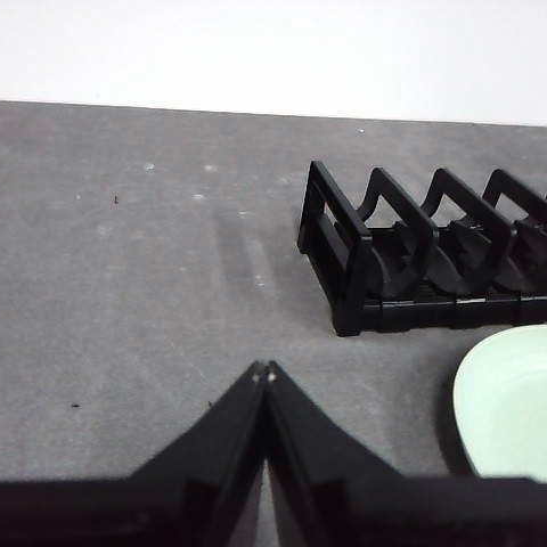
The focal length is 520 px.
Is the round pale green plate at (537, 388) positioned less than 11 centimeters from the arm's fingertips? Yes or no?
no

